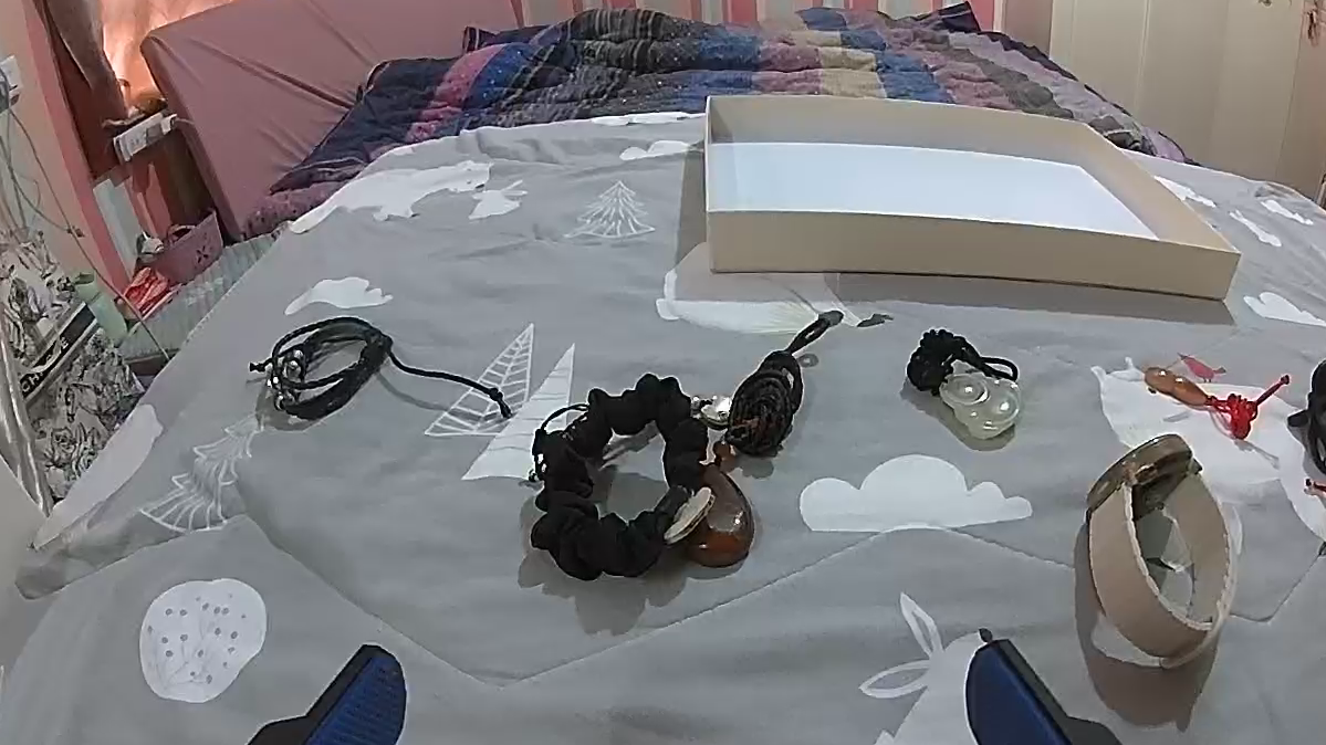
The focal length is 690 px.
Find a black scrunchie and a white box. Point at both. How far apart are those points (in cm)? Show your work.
Black scrunchie: pixel (585, 541), depth ≈ 20.5 cm
White box: pixel (813, 181), depth ≈ 42.9 cm
Gap in the image plane ≈ 24.3 cm
Depth gap = 42.9 − 20.5 = 22.4 cm
Straight-line distance = √(gap in the image plane² + depth gap²) = √(24.3² + 22.4²) = 33.0 cm
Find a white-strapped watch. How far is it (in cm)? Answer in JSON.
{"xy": [1157, 481], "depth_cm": 19.0}
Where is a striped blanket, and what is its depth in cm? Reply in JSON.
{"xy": [598, 62], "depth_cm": 166.3}
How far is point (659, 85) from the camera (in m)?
1.486
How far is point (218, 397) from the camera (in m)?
0.297
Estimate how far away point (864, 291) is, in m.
0.321
